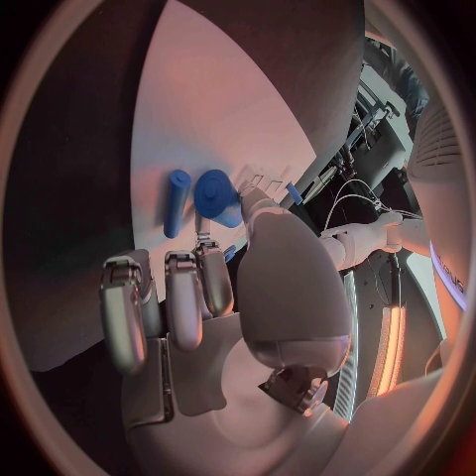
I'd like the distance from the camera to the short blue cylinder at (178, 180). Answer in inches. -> Close to 3.0 in.
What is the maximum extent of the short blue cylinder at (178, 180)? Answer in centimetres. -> 4.6 cm.
